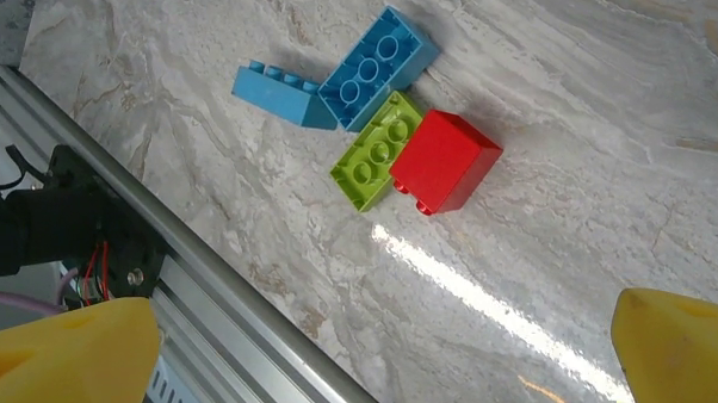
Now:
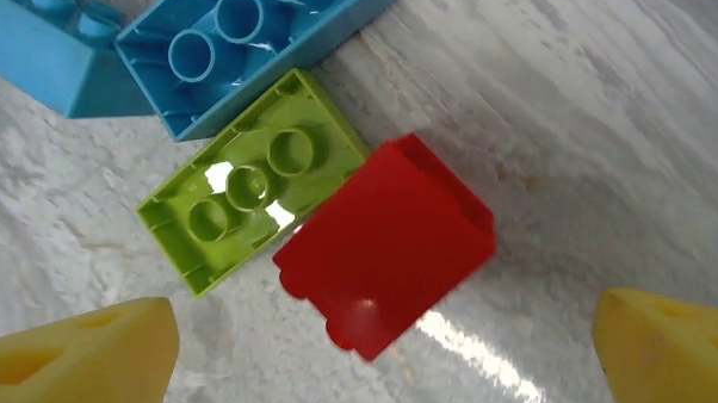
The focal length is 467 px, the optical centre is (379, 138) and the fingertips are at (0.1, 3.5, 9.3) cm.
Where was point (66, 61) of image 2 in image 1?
[299, 102]
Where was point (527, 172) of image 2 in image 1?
[516, 124]
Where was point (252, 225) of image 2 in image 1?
[382, 172]
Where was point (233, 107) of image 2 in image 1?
[369, 112]
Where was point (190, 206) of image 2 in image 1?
[353, 167]
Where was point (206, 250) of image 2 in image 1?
[362, 191]
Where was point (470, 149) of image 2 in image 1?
[486, 118]
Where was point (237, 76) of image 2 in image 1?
[370, 99]
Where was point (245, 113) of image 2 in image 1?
[375, 115]
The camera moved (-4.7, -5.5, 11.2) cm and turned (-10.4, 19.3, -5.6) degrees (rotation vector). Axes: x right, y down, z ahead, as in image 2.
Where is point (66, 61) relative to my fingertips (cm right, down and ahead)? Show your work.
In image 1: (299, 102)
Lens distortion: small
Without the rotation = (299, 102) rotated by (10.4, -19.3, 5.6) degrees = (123, -14)
Parallax in y = -14 - 61 = -75 px
Pixels from centre = -14 - 138 = -152 px
Depth = (focal length · move down - pixels from centre · move ahead) / parallax = (467 · (-5.5) - (-152) · 11.2) / (-75) = (-2568.5 - (-1702.4)) / (-75) = -866.1 / (-75) = 11.5 cm
Right of the camera = (x - centre x) · depth / focal length = (66 - 379) · 11.5 / 467 = -7.7 cm
Down from the camera = (y - centre y) · depth / focal length = (61 - 138) · 11.5 / 467 = -1.9 cm
Offset = (right, down, depth) - fingertips = (-7.7, -1.9, 11.5) - (0.1, 3.5, 9.3) = (-7.8, -5.4, 2.2) cm
Between the fingers? no
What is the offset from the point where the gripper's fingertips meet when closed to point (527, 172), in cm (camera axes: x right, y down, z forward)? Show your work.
In image 1: (516, 124)
Lens distortion: small
Without the rotation = (516, 124) rotated by (10.4, -19.3, 5.6) degrees = (361, 45)
Parallax in x = 361 - 527 = -166 px
Pixels from centre = 361 - 379 = -18 px
Depth = (focal length · move right - pixels from centre · move ahead) / parallax = (467 · (-4.7) - (-18) · 11.2) / (-166) = (-2194.9 - (-201.6)) / (-166) = -1993.3 / (-166) = 12.0 cm
Right of the camera = (x - centre x) · depth / focal length = (527 - 379) · 12.0 / 467 = 3.8 cm
Down from the camera = (y - centre y) · depth / focal length = (172 - 138) · 12.0 / 467 = 0.9 cm
Offset = (right, down, depth) - fingertips = (3.8, 0.9, 12.0) - (0.1, 3.5, 9.3) = (3.7, -2.6, 2.7) cm
Between the fingers? no
